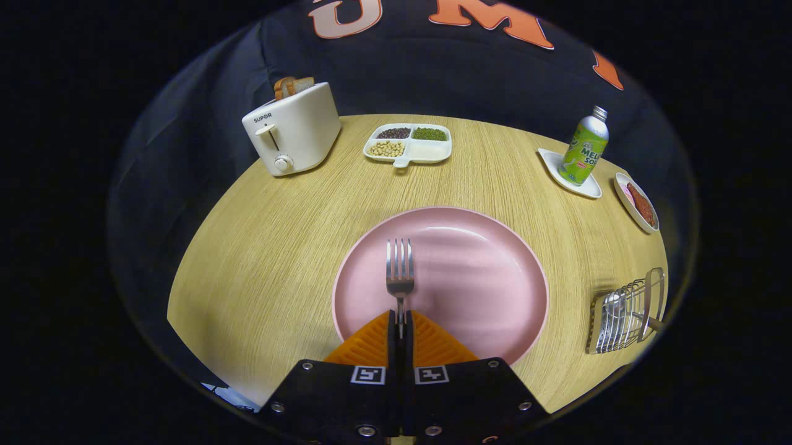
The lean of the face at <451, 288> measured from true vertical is 88 deg.
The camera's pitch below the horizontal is 54 deg.
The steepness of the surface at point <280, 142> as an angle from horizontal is 89 deg.
